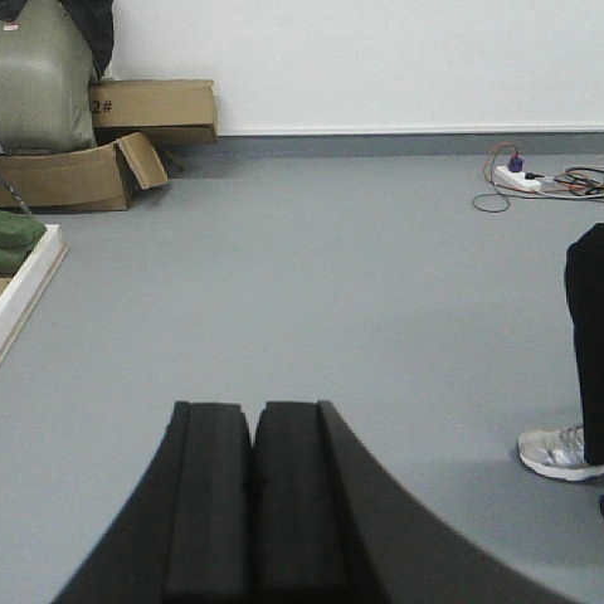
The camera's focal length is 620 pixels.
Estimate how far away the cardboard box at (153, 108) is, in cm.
238.0
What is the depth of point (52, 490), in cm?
125.7
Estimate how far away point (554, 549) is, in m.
1.122
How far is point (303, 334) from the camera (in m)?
1.688
